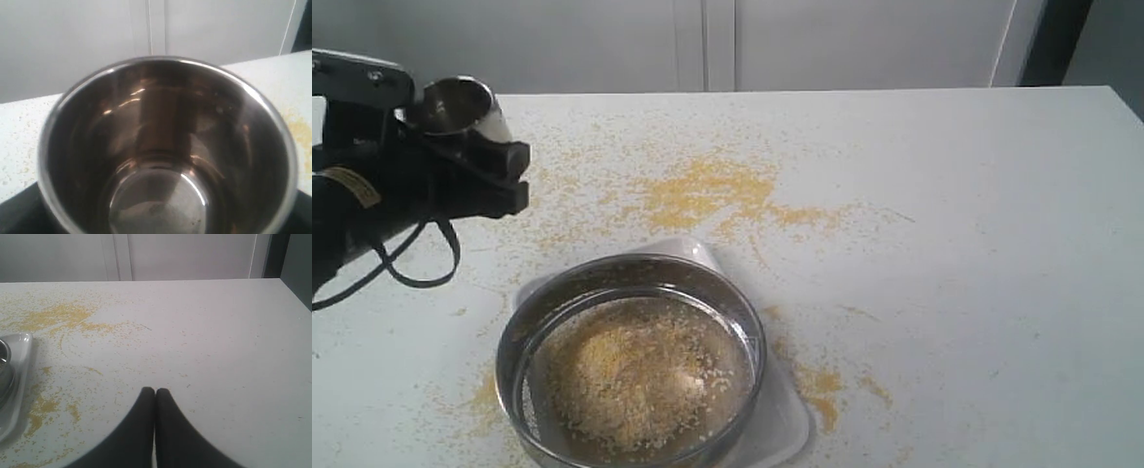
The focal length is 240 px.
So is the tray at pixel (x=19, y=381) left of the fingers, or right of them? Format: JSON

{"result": "left"}

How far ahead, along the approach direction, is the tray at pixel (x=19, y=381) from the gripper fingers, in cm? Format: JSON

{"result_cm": 23.8}

